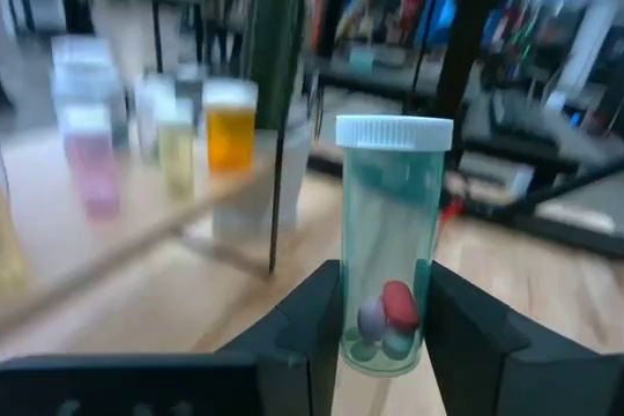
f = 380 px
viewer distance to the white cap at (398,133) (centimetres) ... 8.0
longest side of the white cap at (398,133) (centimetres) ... 2.6
